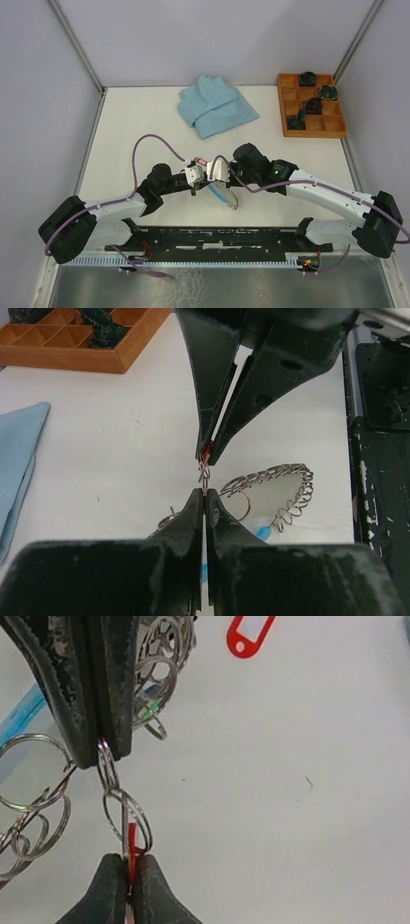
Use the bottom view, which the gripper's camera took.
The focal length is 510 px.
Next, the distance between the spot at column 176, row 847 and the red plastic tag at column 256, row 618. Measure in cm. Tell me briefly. Approximately 13.9 centimetres.
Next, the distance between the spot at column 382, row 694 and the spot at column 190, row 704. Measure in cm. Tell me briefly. Approximately 13.8 centimetres.
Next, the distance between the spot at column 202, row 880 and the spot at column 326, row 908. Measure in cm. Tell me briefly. Approximately 10.0 centimetres.
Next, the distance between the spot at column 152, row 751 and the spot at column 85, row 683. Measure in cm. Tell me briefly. Approximately 18.8 centimetres.
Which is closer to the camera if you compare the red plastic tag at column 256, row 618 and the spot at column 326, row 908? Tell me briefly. Closer: the red plastic tag at column 256, row 618
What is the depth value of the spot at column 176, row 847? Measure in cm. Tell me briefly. 29.7 centimetres.
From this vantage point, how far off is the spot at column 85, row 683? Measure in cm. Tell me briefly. 9.7 centimetres.
